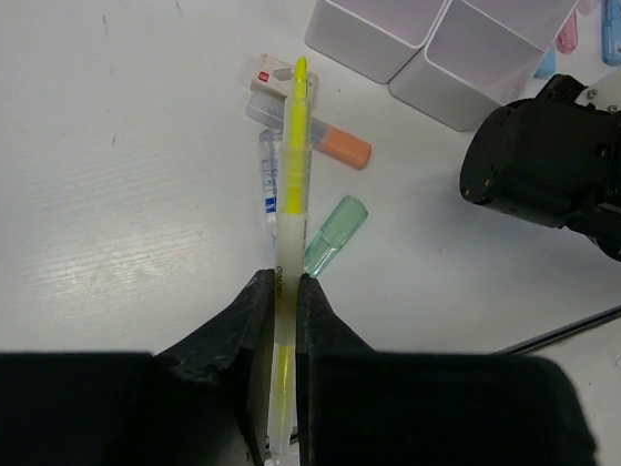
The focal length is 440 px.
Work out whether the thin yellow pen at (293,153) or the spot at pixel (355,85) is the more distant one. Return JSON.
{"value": "spot at pixel (355,85)"}
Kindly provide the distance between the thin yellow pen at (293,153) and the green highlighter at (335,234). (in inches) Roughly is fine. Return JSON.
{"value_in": 10}
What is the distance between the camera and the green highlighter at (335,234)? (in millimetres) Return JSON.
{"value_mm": 387}
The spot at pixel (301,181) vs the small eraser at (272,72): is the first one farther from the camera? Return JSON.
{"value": false}
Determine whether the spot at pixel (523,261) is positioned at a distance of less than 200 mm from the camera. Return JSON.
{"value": false}
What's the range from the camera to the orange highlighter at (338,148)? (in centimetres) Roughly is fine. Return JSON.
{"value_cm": 39}
